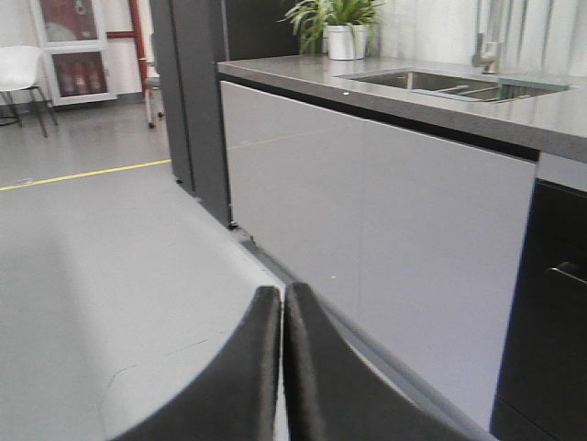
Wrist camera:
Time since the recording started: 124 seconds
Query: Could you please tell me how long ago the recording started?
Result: The recording started 124 seconds ago.
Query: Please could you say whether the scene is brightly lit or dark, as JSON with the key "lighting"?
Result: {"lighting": "bright"}
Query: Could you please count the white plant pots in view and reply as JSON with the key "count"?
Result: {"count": 2}
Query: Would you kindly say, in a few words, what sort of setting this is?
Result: Indoors, beside a long counter
Query: What's the depth of the potted plant at (x=343, y=24) in this frame?
Result: Approximately 6.0 ft
